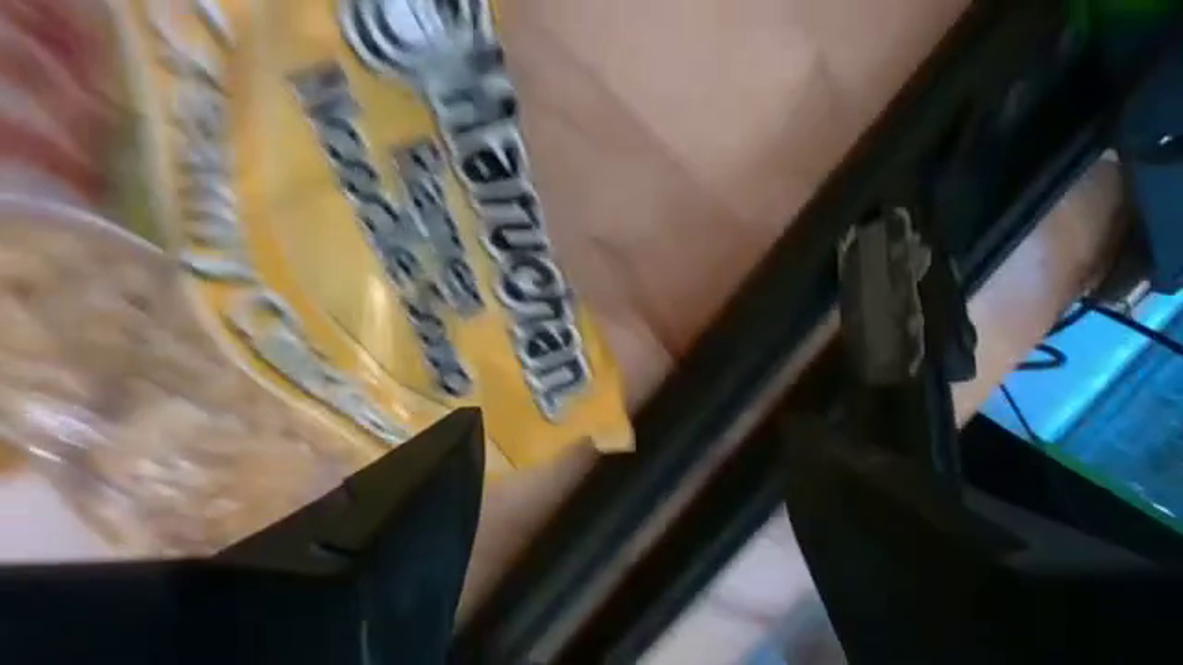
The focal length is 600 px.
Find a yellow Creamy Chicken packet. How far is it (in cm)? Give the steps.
Location: (346, 213)
Endpoints: (190, 287), (528, 170)
Size in the image = sqrt((528 - 190)^2 + (287 - 170)^2) = 358 px
Real size: about 6.2 cm
Distance = focal length * real size / size in the image = 600 * 6.2 / 358 = 10.4 cm
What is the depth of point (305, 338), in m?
0.110
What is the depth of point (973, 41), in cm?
17.5
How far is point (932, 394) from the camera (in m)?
0.142
